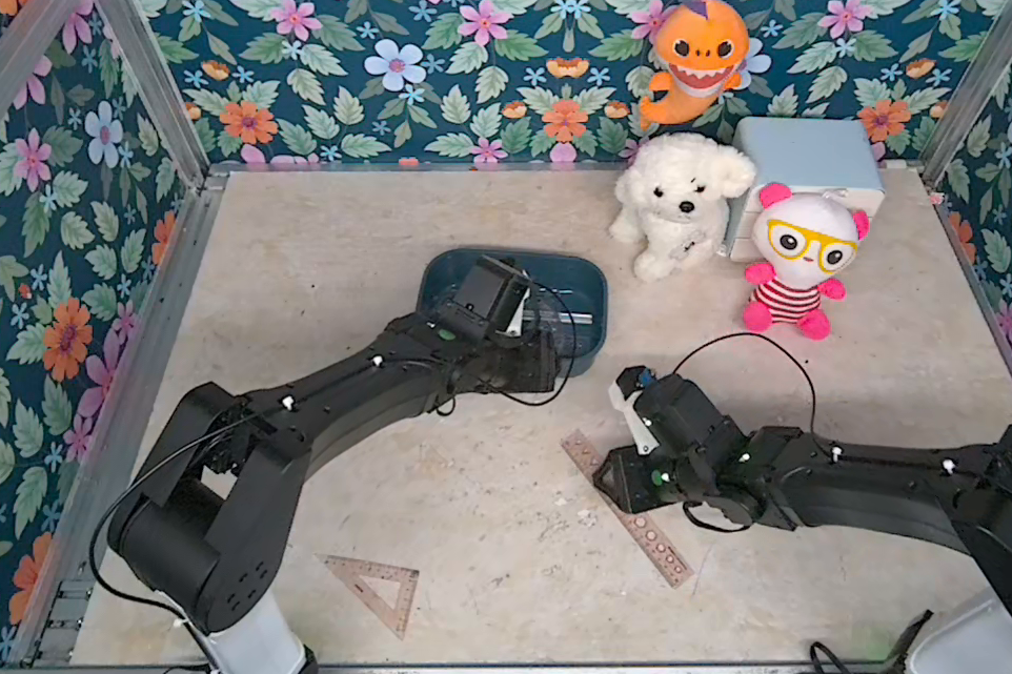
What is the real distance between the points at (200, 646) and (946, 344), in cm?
94.4
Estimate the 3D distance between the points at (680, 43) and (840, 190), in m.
0.278
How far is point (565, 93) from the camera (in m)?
1.164
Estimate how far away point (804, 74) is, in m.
1.134
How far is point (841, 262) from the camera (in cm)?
95.6
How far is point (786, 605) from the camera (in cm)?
82.2
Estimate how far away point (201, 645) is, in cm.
54.7
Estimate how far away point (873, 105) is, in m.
1.180
